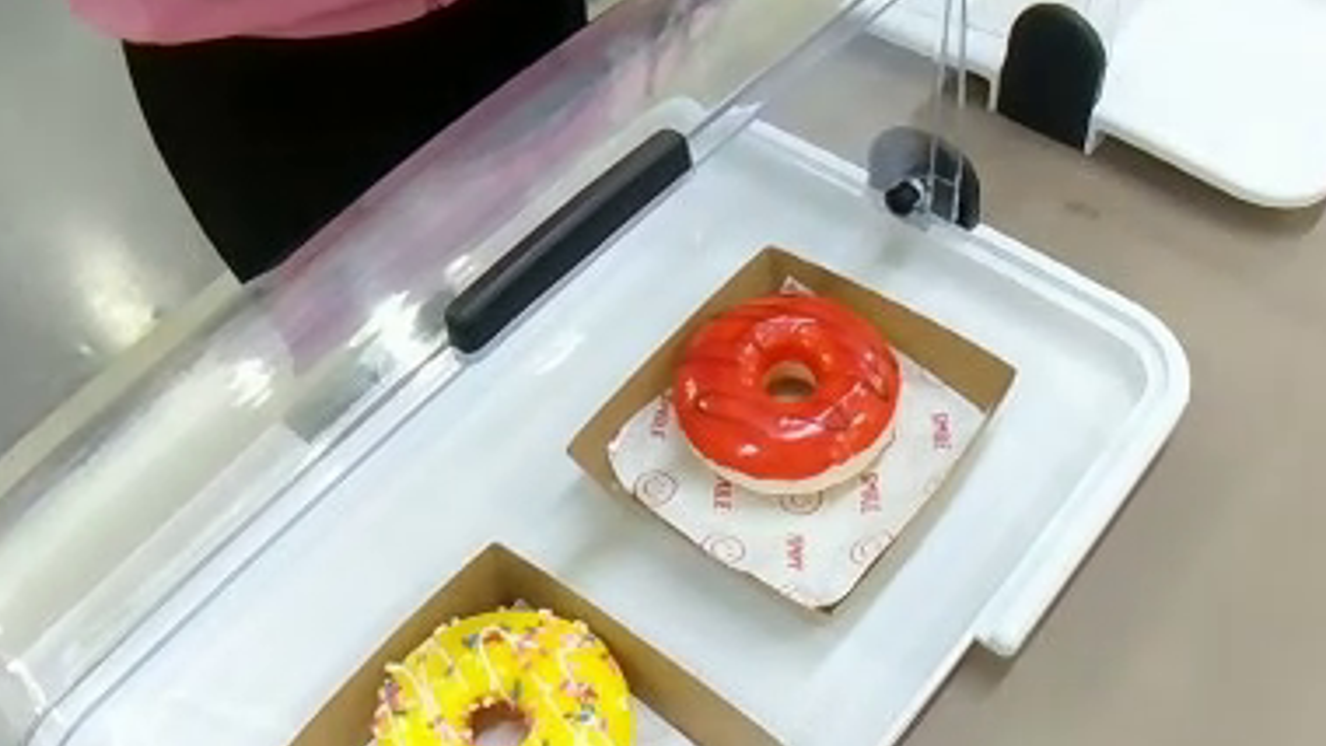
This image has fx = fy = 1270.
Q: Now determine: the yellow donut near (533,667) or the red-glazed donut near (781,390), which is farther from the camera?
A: The farther one is the red-glazed donut.
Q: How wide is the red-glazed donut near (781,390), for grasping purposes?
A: Around 3.6 inches across.
